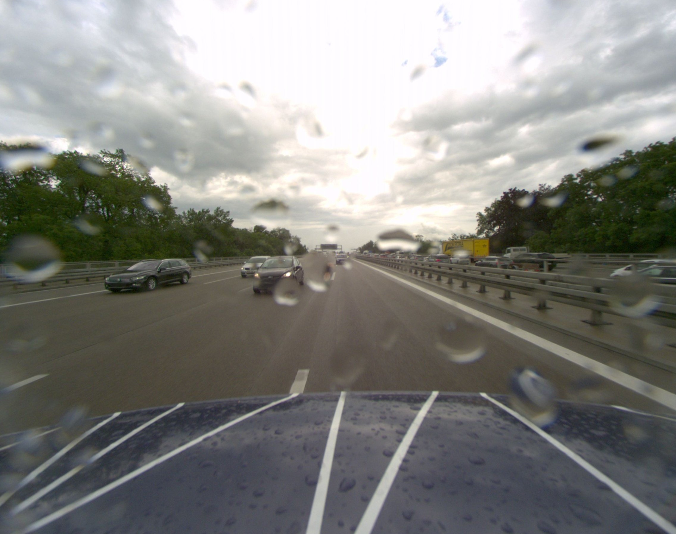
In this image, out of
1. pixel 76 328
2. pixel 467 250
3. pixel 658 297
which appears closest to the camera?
pixel 658 297

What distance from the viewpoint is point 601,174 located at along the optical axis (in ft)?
134

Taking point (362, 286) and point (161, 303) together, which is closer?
point (161, 303)

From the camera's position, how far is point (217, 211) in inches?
1904

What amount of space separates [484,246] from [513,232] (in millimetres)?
23321

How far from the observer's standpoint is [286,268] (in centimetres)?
1257

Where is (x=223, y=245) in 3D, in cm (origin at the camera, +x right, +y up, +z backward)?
(-2014, 390, -4831)

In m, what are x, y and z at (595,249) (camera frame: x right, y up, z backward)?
(39.07, 2.65, -40.19)

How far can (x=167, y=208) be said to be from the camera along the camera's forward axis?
38223 millimetres

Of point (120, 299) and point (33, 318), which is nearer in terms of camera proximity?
point (33, 318)

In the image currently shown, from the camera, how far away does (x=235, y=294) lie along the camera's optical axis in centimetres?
1170

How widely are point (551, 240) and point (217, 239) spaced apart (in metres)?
57.9

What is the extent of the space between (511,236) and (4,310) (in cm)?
7930

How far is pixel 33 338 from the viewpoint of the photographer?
609 cm

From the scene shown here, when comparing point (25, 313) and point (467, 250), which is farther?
point (467, 250)

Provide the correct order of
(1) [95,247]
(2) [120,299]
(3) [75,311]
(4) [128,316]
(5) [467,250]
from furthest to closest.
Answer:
(5) [467,250], (1) [95,247], (2) [120,299], (3) [75,311], (4) [128,316]

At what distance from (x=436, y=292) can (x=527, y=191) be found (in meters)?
66.5

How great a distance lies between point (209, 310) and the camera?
27.9 feet

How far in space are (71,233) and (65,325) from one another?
73.4 ft

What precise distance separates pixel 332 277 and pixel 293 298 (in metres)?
8.16

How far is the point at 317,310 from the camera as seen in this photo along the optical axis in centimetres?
788

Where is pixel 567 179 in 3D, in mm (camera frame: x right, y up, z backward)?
(40851, 15532, -46753)

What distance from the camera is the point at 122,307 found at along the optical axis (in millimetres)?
9528
